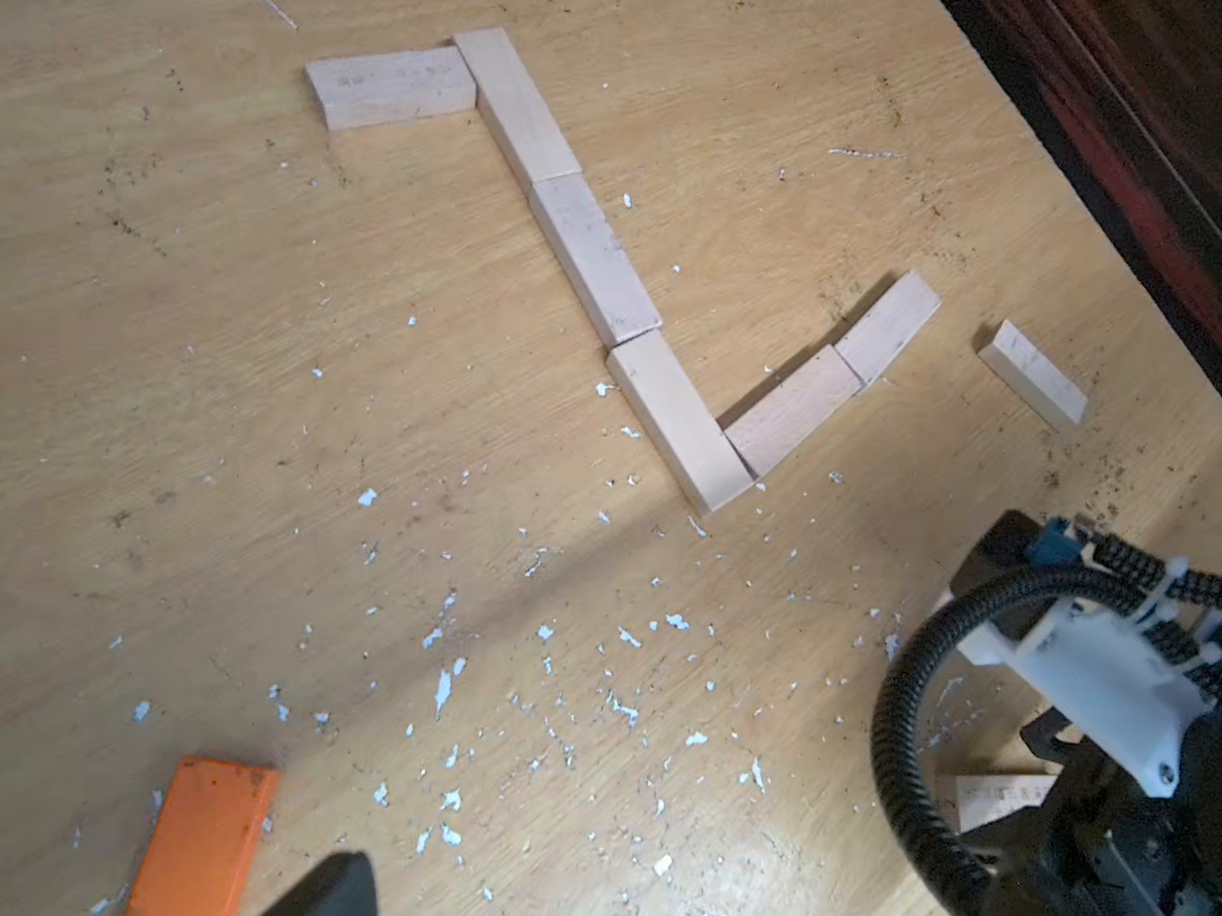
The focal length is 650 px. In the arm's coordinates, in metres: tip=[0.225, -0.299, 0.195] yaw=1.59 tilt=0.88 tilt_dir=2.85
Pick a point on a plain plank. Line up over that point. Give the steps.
Plain plank: pixel (788, 414)
Spot straight below the gripper: (503, 817)
Offset right in the picture ~ 0.132 m
Offset up in the picture ~ 0.182 m
Picture right, in the arm's axes = (cos(yaw), sin(yaw)) = (cos(1.59), sin(1.59)) = (-0.019, 1.000)
Picture up, in the arm's axes = (-sin(yaw), cos(yaw)) = (-1.000, -0.019)
Move = offset right * picture right + offset up * picture up = 0.132 * (-0.019, 1.000) + 0.182 * (-1.000, -0.019) = (-0.185, 0.129) m
New position = tip + move = (0.225, -0.299) + (-0.185, 0.129) = (0.040, -0.170) m
Length of the move = sqrt((-0.185)**2 + 0.129**2) = 0.226 m
Lined up before moving (within 0.02 m)? 0.226 >= 0.02, so no
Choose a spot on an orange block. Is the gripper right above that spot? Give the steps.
Orange block: pixel (192, 875)
Spot straight below the gripper: (503, 817)
Offset right in the picture ~ -0.100 m
Offset up in the picture ~ -0.014 m
Picture right, in the arm's axes = (cos(yaw), sin(yaw)) = (cos(1.59), sin(1.59)) = (-0.019, 1.000)
Picture up, in the arm's axes = (-sin(yaw), cos(yaw)) = (-1.000, -0.019)
Move = offset right * picture right + offset up * picture up = -0.100 * (-0.019, 1.000) + (-0.014) * (-1.000, -0.019) = (0.016, -0.100) m
New position = tip + move = (0.225, -0.299) + (0.016, -0.100) = (0.241, -0.399) m
Length of the move = sqrt(0.016**2 + (-0.100)**2) = 0.101 m
Lined up (within 0.02 m)? 0.101 >= 0.02, so no
